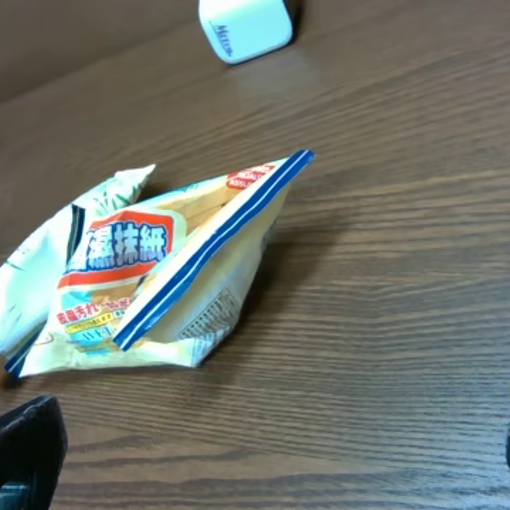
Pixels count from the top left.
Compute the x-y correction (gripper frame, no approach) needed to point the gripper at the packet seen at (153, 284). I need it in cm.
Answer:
The gripper should go 6.3 centimetres left and 3.4 centimetres down.
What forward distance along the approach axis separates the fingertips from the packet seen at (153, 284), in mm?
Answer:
It's 123 millimetres.
